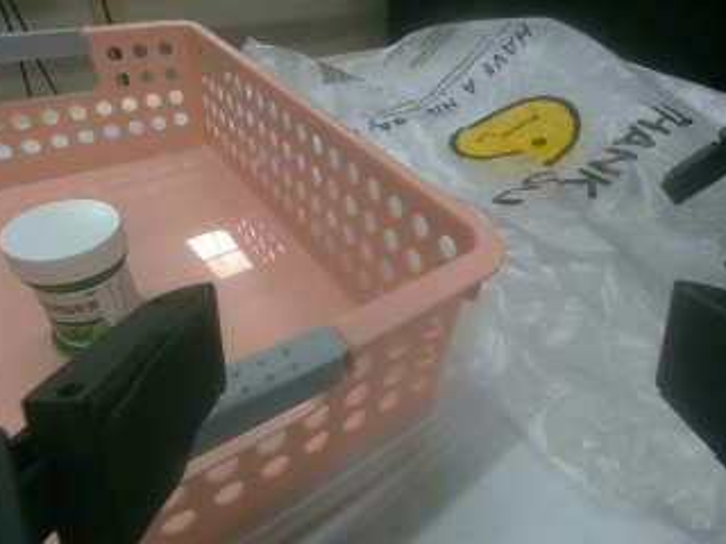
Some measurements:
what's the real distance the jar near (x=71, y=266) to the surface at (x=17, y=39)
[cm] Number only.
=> 18.3
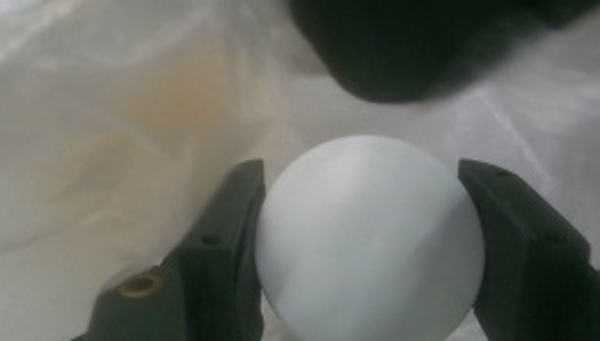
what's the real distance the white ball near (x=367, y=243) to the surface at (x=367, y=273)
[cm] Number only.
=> 0.4
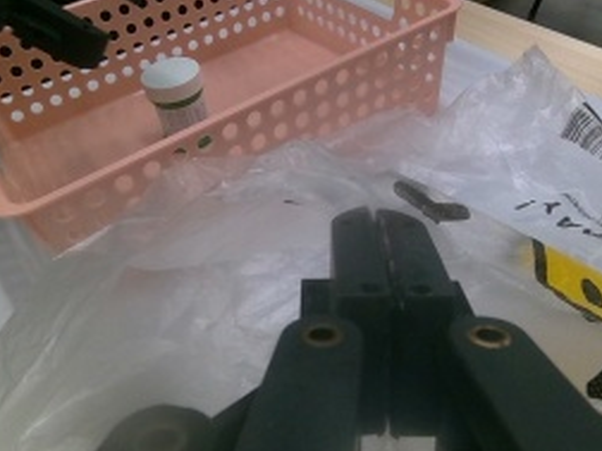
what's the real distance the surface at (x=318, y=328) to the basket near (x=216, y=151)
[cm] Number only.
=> 21.6
